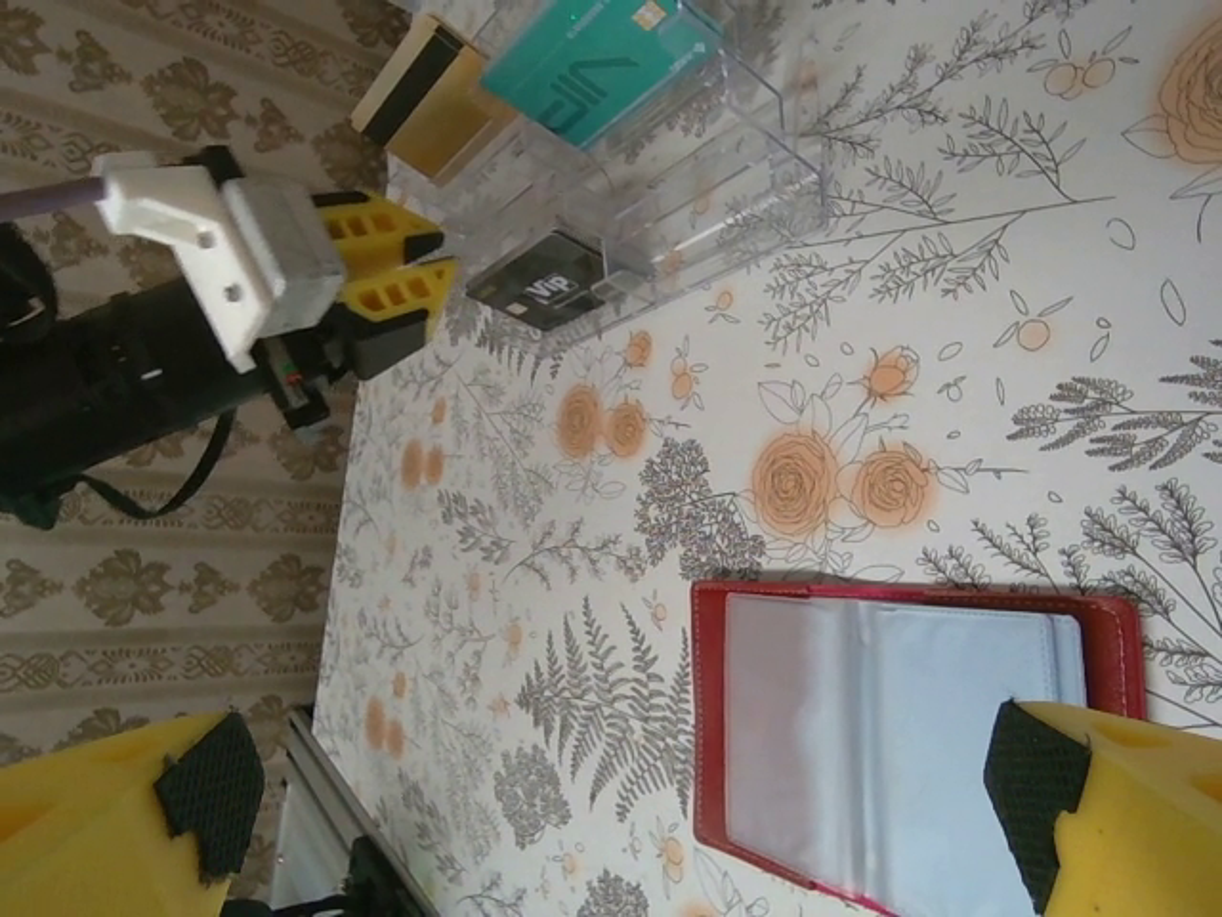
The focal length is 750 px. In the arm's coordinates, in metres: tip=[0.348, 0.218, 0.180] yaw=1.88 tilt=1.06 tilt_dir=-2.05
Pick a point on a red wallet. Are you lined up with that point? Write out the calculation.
Red wallet: pixel (1110, 621)
Going straight down, the gripper lands at: (1112, 676)
Error right in the picture ~ 0.000 m
Error up in the picture ~ 0.014 m
Picture right, in the arm's axes = (cos(yaw), sin(yaw)) = (cos(1.88), sin(1.88)) = (-0.304, 0.953)
Picture up, in the arm's axes = (-sin(yaw), cos(yaw)) = (-0.953, -0.304)
Move = error right * picture right + error up * picture up = 0.000 * (-0.304, 0.953) + 0.014 * (-0.953, -0.304) = (-0.013, -0.004) m
Target = tip + move = (0.348, 0.218) + (-0.013, -0.004) = (0.335, 0.214) m
Length of the move = sqrt((-0.013)**2 + (-0.004)**2) = 0.014 m
Lined up (within 0.02 m)? 0.014 < 0.02, so yes
